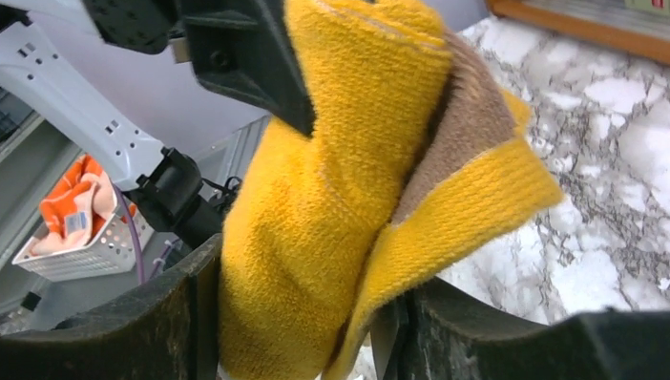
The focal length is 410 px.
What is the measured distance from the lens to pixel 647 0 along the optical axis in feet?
1.354

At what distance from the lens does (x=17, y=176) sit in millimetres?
2287

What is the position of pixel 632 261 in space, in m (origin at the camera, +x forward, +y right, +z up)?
(0.292, 0.206, -0.049)

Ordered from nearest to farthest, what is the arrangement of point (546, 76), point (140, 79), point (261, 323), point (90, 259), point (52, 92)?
point (261, 323), point (52, 92), point (546, 76), point (90, 259), point (140, 79)

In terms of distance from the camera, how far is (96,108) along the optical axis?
442 mm

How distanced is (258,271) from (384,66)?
0.057m

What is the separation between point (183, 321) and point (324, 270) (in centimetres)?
3.3

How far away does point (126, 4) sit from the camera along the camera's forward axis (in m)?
0.247

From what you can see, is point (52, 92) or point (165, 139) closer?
point (52, 92)

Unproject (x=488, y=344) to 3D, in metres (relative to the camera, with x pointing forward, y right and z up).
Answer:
(0.046, 0.017, -0.017)

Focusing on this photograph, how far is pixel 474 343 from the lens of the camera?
4.9cm

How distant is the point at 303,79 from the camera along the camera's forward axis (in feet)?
0.325

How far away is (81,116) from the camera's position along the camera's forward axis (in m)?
0.428

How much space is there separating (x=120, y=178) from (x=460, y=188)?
47.7 cm

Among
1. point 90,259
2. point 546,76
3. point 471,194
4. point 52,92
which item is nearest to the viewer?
point 471,194

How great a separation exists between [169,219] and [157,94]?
347 millimetres

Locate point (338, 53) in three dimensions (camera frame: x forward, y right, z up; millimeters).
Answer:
(82, 1, 27)

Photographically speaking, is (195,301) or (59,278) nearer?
(195,301)

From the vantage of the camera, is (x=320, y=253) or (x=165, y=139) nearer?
(x=320, y=253)

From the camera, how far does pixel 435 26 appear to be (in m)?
0.080

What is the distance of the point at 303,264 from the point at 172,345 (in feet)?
0.110

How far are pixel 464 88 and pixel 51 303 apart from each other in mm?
887

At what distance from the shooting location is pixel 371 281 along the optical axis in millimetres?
95
